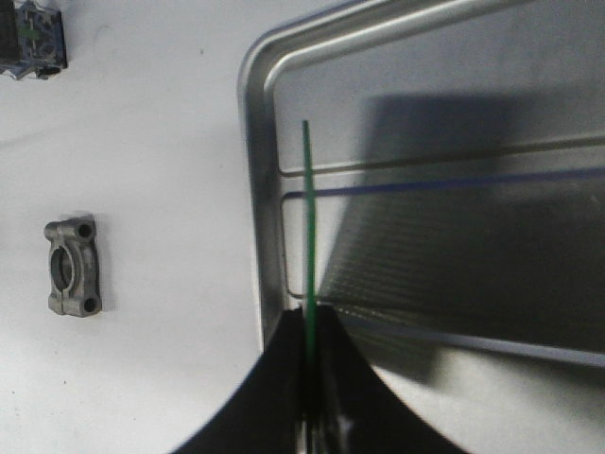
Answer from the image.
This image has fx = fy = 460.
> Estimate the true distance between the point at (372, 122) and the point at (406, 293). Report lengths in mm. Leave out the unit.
53
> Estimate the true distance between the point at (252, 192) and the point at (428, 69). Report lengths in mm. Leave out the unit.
73
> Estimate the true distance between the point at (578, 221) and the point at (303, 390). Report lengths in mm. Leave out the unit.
77
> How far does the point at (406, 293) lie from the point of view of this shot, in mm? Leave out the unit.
141
